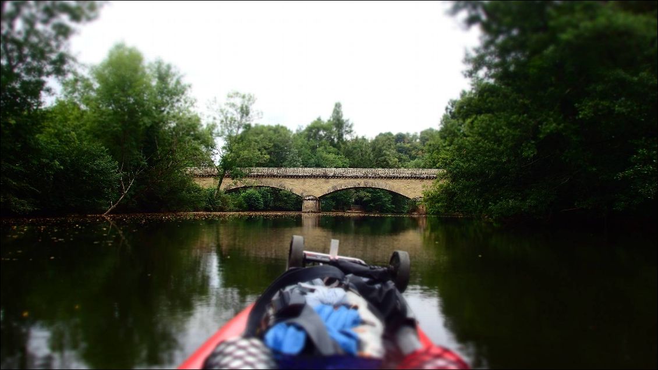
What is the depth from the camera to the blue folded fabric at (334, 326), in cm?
199.2
